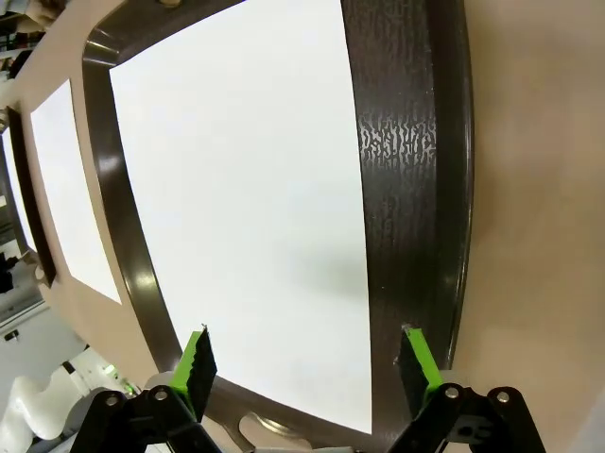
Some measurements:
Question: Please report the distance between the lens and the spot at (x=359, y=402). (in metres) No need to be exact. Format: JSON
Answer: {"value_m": 0.22}

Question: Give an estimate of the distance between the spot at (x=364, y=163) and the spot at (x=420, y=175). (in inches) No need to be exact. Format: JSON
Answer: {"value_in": 1}

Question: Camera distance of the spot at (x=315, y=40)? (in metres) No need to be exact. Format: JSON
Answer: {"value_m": 0.14}

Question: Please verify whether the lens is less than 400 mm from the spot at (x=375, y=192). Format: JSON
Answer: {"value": true}

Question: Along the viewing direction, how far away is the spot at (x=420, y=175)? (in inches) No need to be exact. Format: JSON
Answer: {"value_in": 6}

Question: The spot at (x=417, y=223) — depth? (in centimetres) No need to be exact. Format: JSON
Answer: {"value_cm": 15}

